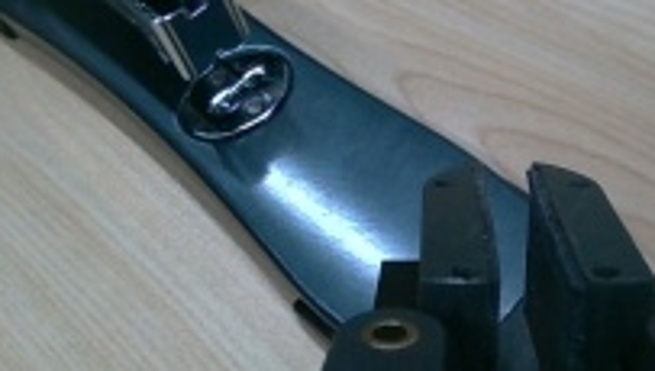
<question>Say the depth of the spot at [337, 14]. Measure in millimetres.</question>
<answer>Along the camera's viewing axis, the spot at [337, 14] is 203 mm out.</answer>
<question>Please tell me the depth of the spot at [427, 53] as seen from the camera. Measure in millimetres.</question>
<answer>From the viewpoint of this photo, the spot at [427, 53] is 188 mm away.</answer>
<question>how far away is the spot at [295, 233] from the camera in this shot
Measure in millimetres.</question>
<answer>From the lens, the spot at [295, 233] is about 152 mm away.</answer>
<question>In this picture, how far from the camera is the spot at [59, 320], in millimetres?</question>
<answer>The camera sees the spot at [59, 320] at a depth of 171 mm.</answer>
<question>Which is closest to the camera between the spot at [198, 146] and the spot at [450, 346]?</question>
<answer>In the comparison between the spot at [198, 146] and the spot at [450, 346], the closer to the camera is the spot at [450, 346].</answer>
